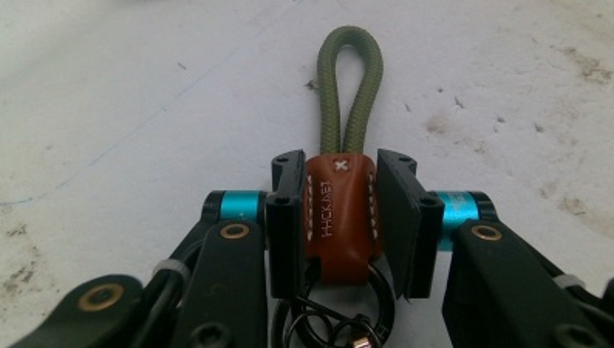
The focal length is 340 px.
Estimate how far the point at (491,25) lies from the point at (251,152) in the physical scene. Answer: Just about 5.0 inches.
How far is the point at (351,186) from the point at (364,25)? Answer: 3.9 inches or so.
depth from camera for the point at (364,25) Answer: Close to 6.2 inches.
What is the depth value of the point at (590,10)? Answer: About 6.3 inches.
